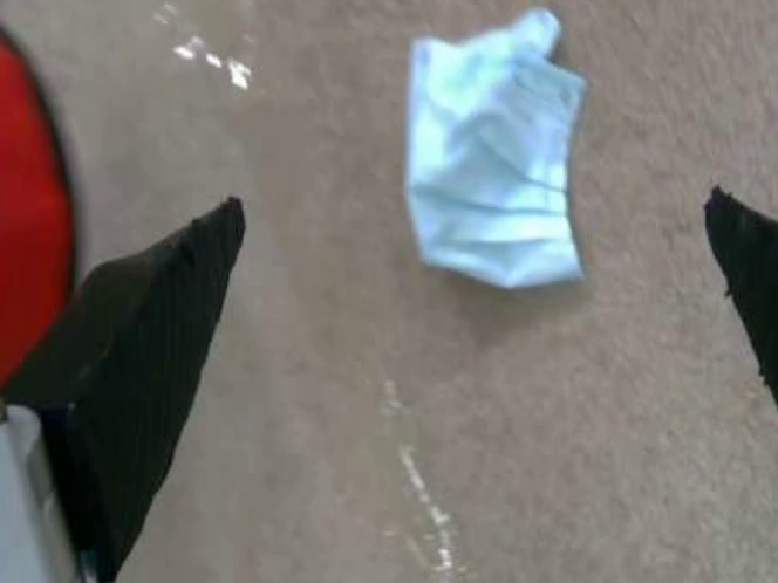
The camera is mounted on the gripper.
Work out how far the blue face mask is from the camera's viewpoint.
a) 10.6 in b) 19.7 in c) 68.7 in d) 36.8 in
a) 10.6 in
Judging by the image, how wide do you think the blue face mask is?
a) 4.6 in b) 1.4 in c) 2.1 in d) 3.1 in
d) 3.1 in
